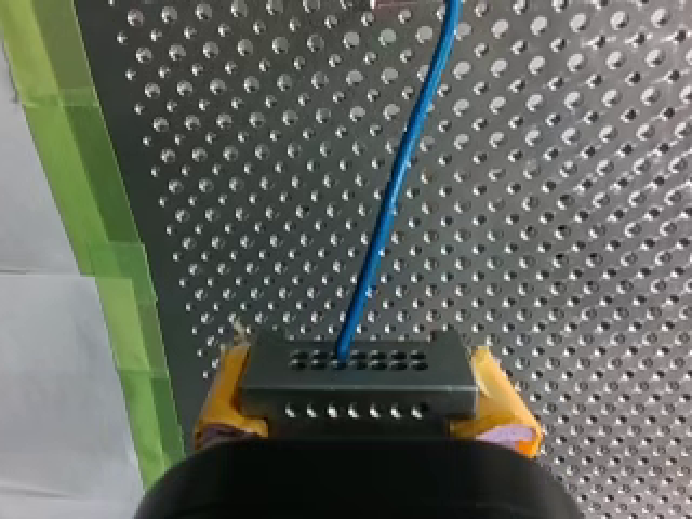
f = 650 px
viewer distance to the point at [591, 187]:
384 mm
the point at [634, 210] camera depth:
388 mm
the point at [16, 437] range from camera:
561 mm
spatial distance the point at [145, 241] to the point at [591, 187]:
284 mm
the point at [165, 124] depth from viewpoint:
399 mm
range the point at [275, 184] to the point at [634, 210]:
216 mm
depth reading for the point at [22, 422]:
549 mm
